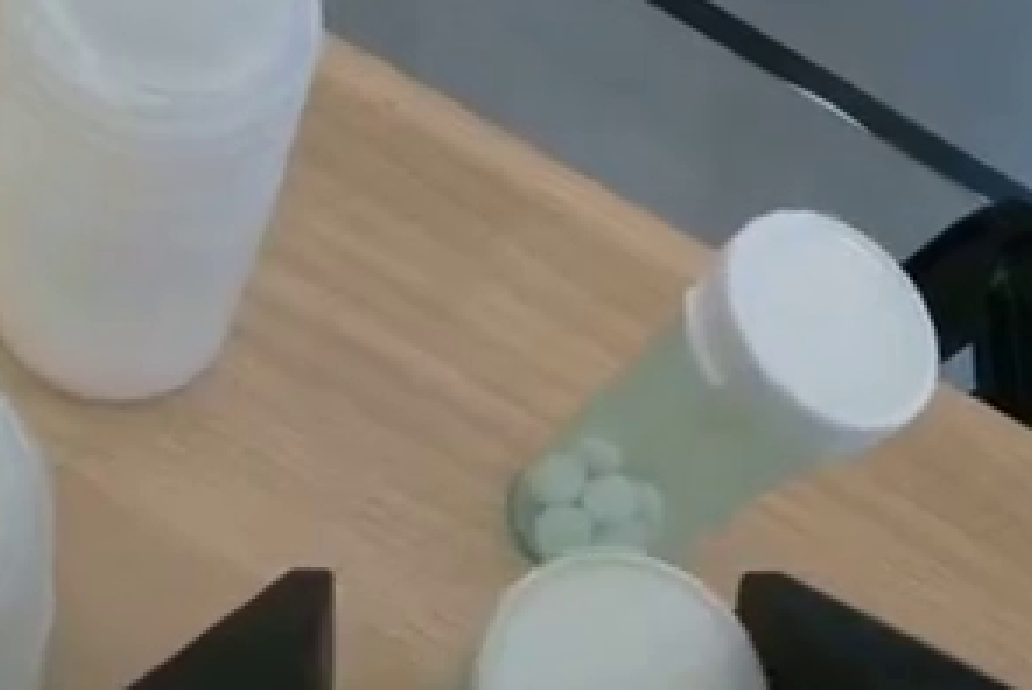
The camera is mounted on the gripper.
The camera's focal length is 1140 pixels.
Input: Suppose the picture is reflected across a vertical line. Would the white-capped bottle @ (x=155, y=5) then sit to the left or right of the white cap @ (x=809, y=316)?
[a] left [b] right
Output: [b] right
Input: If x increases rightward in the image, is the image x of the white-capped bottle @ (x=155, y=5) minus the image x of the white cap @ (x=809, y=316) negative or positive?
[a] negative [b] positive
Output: [a] negative
